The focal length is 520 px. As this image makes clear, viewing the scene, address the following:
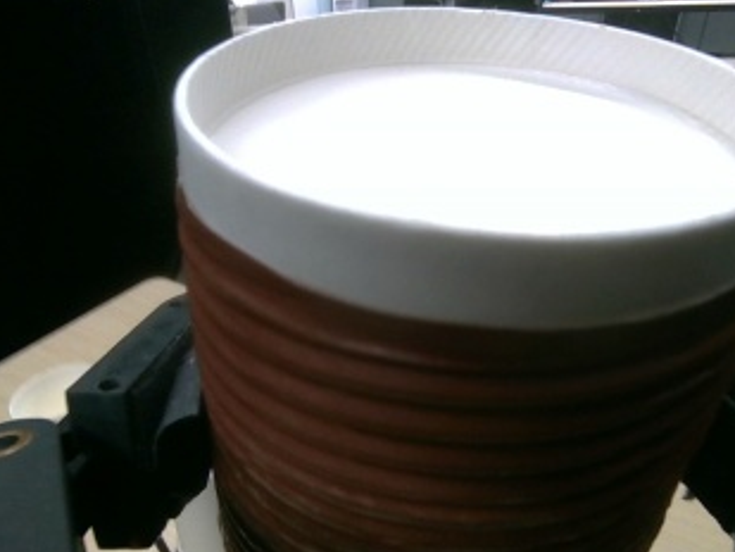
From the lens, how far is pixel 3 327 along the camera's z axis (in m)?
0.881

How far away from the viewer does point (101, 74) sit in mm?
885

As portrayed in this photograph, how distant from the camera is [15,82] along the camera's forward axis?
0.791 m

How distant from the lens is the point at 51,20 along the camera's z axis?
0.803m

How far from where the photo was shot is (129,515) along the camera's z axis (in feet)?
0.226

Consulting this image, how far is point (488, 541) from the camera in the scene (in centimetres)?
5.8
